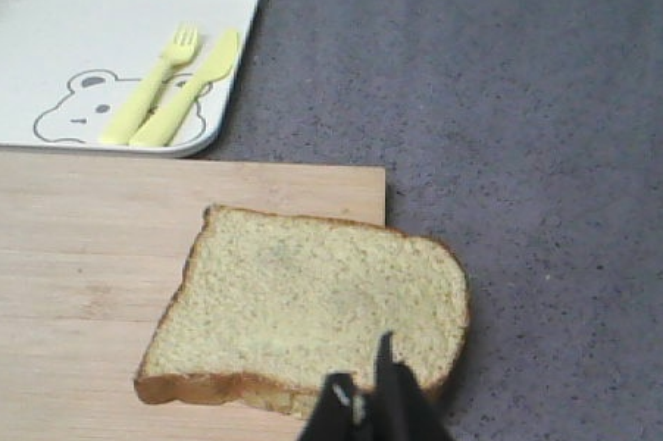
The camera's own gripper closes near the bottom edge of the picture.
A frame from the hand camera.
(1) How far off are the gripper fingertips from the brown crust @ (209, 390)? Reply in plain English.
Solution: About 21.7 centimetres from the brown crust @ (209, 390).
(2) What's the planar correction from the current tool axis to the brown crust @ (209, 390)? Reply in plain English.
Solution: You'd move 6.9 centimetres left and 10.8 centimetres down.
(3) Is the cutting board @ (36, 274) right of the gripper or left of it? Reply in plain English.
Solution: Left for the cutting board.
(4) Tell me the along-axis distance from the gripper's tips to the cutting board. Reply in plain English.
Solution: Something like 24.8 centimetres.
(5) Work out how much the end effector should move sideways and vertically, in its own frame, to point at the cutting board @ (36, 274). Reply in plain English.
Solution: It's 17.2 centimetres left and 8.5 centimetres down.
